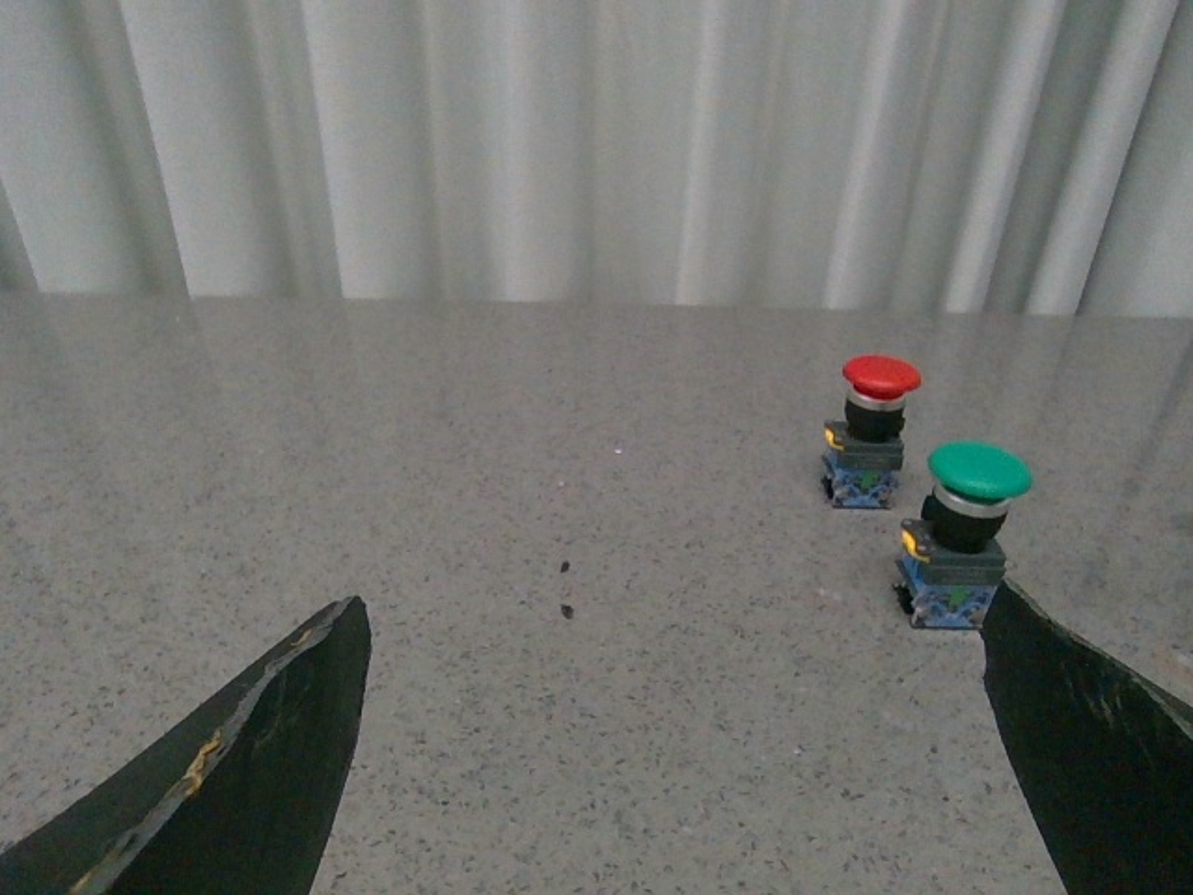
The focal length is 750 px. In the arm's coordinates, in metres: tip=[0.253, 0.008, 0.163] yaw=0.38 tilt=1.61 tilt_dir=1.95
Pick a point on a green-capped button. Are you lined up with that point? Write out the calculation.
Green-capped button: pixel (975, 470)
Going straight down, the gripper lands: below the picture
Error right in the picture ≈ 0.144 m
Error up in the picture ≈ 0.175 m
Picture right, in the arm's axes = (cos(yaw), sin(yaw)) = (cos(0.38), sin(0.38)) = (0.929, 0.371)
Picture up, in the arm's axes = (-sin(yaw), cos(yaw)) = (-0.371, 0.929)
Move = error right × picture right + error up × picture up = 0.144 × (0.929, 0.371) + 0.175 × (-0.371, 0.929) = (0.069, 0.216) m
Target = tip + move = (0.253, 0.008) + (0.069, 0.216) = (0.322, 0.224) m
Length of the move = √(0.069² + 0.216²) = 0.227 m
Lined up (within 0.02 m)? 0.227 ≥ 0.02, so no
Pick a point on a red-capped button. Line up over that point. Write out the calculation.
Red-capped button: pixel (880, 377)
Going straight down, the gripper lands: below the picture
Error right in the picture ≈ 0.137 m
Error up in the picture ≈ 0.266 m
Picture right, in the arm's axes = (cos(yaw), sin(yaw)) = (cos(0.38), sin(0.38)) = (0.929, 0.371)
Picture up, in the arm's axes = (-sin(yaw), cos(yaw)) = (-0.371, 0.929)
Move = error right × picture right + error up × picture up = 0.137 × (0.929, 0.371) + 0.266 × (-0.371, 0.929) = (0.029, 0.298) m
Target = tip + move = (0.253, 0.008) + (0.029, 0.298) = (0.282, 0.306) m
Length of the move = √(0.029² + 0.298²) = 0.299 m
Lined up already (within 0.02 m)? 0.299 ≥ 0.02, so no
